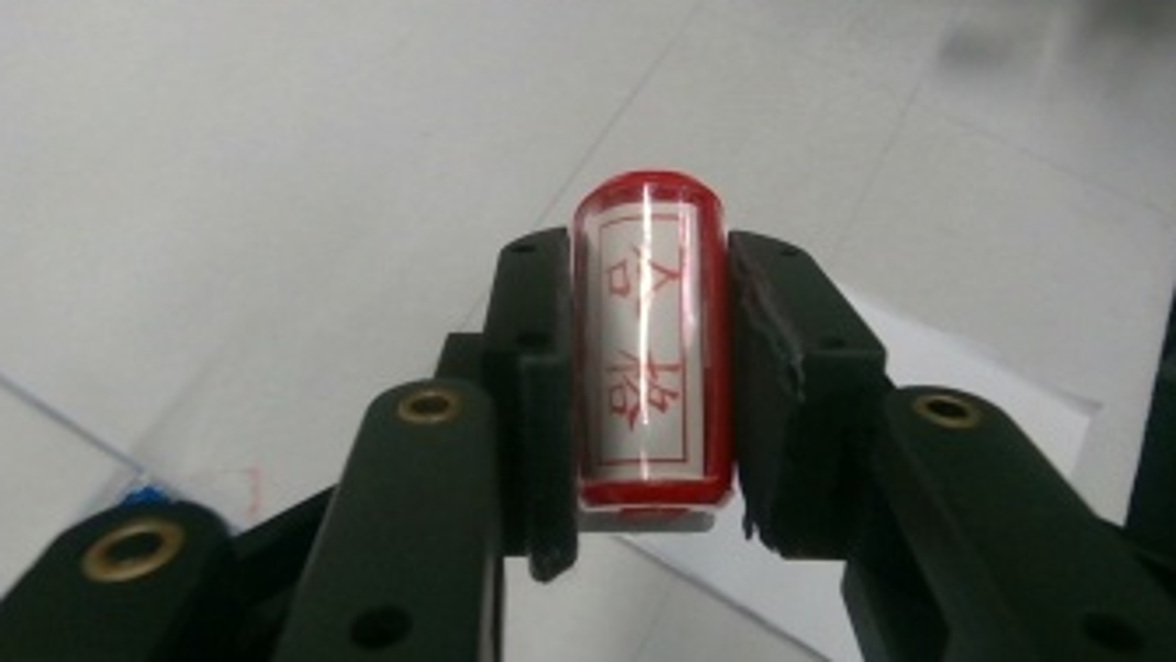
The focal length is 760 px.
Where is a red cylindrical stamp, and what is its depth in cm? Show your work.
Position in the image: (649, 218)
Opposite edges: (647, 172), (655, 505)
Size in the image = √((655 − 647)² + (505 − 172)²) = 333 px
Actual size ≈ 4.6 cm
Distance = focal length × actual size / size in the image = 760 × 4.6 / 333 = 10.5 cm
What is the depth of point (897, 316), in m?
0.24
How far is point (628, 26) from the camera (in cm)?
29.9
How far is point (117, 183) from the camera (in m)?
0.25
